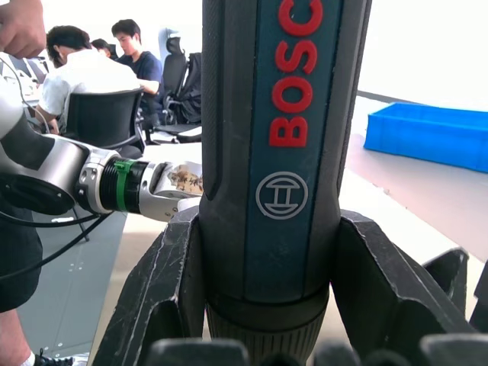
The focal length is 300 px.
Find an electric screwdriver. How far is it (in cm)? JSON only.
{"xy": [282, 59], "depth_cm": 5.8}
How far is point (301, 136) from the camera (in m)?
0.062
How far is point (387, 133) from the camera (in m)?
0.633
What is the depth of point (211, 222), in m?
0.073
